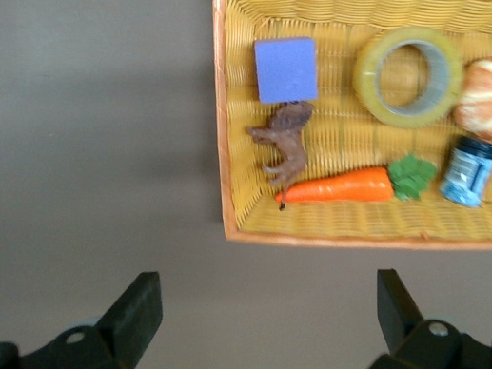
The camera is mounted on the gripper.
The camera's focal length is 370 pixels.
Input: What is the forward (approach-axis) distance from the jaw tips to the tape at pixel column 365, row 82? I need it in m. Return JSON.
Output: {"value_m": 0.240}
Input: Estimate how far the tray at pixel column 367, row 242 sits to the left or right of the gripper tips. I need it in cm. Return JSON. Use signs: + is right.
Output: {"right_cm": 9.5}
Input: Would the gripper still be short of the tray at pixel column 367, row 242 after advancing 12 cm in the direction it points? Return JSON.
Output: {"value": true}
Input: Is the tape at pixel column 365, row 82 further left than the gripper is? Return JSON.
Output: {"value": false}
